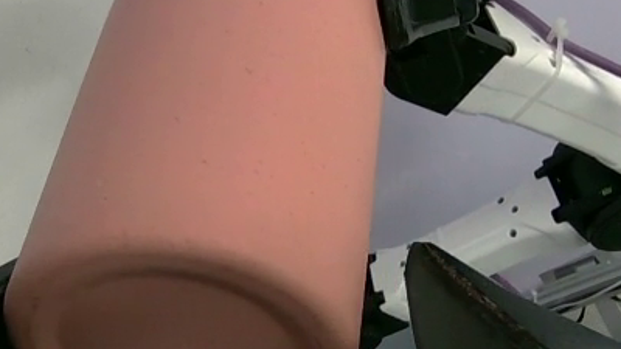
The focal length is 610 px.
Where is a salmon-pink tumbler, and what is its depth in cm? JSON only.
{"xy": [185, 300], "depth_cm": 9.3}
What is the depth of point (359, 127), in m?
0.12
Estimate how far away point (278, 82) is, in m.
0.11
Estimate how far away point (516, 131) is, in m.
0.81
